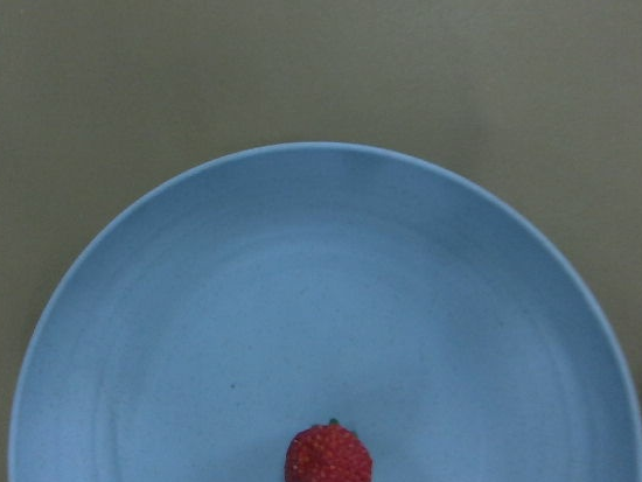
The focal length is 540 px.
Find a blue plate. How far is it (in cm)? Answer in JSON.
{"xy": [291, 287], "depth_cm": 22.2}
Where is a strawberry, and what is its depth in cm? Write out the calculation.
Pixel: (329, 463)
Edges: (286, 461), (371, 461)
Size in pixels = 371 − 286 = 85 px
Actual size ≈ 3.3 cm
Depth = focal length × actual size / size in pixels = 540 × 3.3 / 85 = 21.0 cm
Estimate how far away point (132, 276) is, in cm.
21.5
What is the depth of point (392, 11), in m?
0.232
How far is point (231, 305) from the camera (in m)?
0.223
